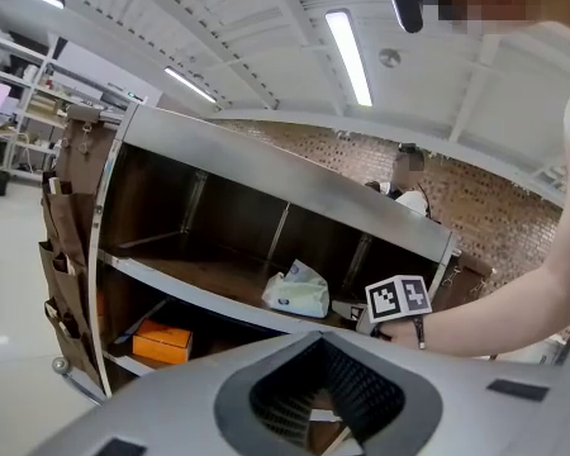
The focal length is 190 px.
> The shelf at pixel x=194, y=275 is how far from point x=203, y=183? Don't use digits.
forty-three centimetres
> Point x=326, y=132 is how far from point x=260, y=131? Don't use digits.
one hundred twenty-five centimetres
> Point x=343, y=288 is how far from point x=177, y=100? Don't use digits.
four hundred thirty-six centimetres
> Point x=240, y=279 is how far from point x=338, y=112? Don't use digits.
two hundred eighty-eight centimetres
> Who is nearer to the camera, the shelf at pixel x=194, y=275 or point x=326, y=132?
the shelf at pixel x=194, y=275
> I want to know how far point x=203, y=183 is from the camera. Don't use digits.
seventy-three centimetres
> Of point x=177, y=100 and point x=338, y=112, which one is farther from the camera?
point x=177, y=100
> From the camera's point of view, is point x=260, y=131 more than 700 centimetres away?
no
